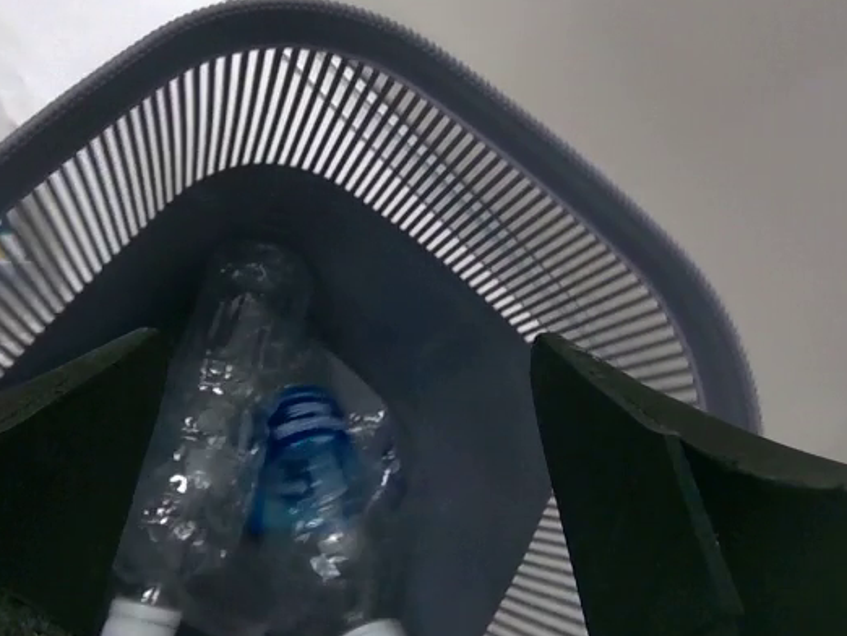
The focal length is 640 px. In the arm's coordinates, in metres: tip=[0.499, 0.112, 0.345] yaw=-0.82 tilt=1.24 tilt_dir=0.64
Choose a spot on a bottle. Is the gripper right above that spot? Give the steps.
Bottle: at (237, 352)
Where the gripper would land: (237, 426)
Gap right in the picture ≈ -0.003 m
Gap up in the picture ≈ 0.038 m
Picture right, in the arm's axes = (cos(yaw), sin(yaw)) = (cos(-0.82), sin(-0.82)) = (0.682, -0.731)
Picture up, in the arm's axes = (-sin(yaw), cos(yaw)) = (0.731, 0.682)
Move = gap right × picture right + gap up × picture up = -0.003 × (0.682, -0.731) + 0.038 × (0.731, 0.682) = (0.026, 0.028) m
Target = tip + move = (0.499, 0.112) + (0.026, 0.028) = (0.525, 0.140) m
Length of the move = √(0.026² + 0.028²) = 0.038 m
Lined up (within 0.02 m)? 0.038 ≥ 0.02, so no
